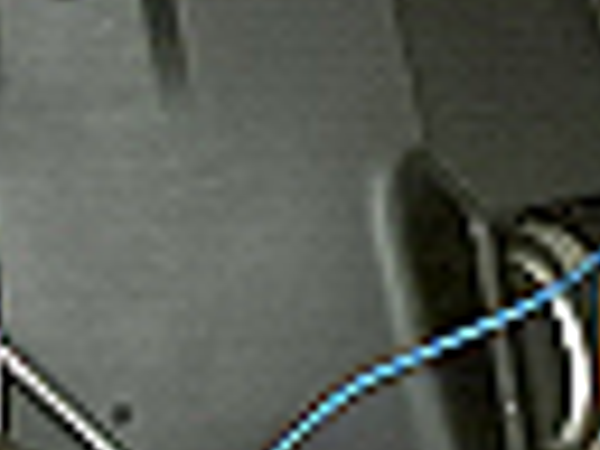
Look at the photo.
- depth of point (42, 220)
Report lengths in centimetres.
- Depth: 42.5 cm.
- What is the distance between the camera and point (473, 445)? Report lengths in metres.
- It's about 0.421 m away.
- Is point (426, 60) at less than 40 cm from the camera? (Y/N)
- N
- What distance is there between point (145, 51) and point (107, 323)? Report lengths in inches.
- 5.3 in
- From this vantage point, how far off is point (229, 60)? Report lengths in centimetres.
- Maybe 46.1 cm.
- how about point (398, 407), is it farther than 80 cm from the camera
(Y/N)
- N
